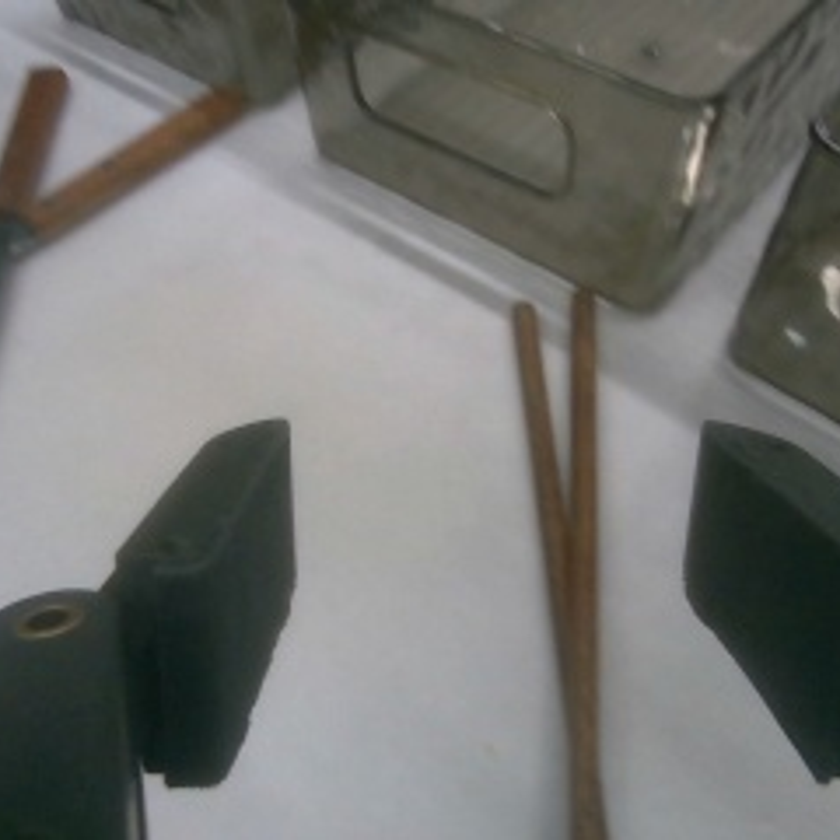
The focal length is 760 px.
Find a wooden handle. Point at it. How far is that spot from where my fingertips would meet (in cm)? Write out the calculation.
Where the fingertips would meet: pixel (482, 464), depth ≈ 11.2 cm
Wooden handle: pixel (208, 113), depth ≈ 30.2 cm
Forward = object depth - fingertip depth = 30.2 - 11.2 = 19.0 cm
Right of the fingertips ≈ -9.4 cm
Down from the fingertips ≈ -12.8 cm
Straight-line distance = sqrt(forward^2 + right^2 + down^2) = sqrt(19.0^2 + (-9.4)^2 + (-12.8)^2) = 24.8 cm
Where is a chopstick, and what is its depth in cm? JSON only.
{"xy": [568, 537], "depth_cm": 19.9}
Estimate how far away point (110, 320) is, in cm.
25.4
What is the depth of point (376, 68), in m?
0.247
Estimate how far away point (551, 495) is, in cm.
20.6
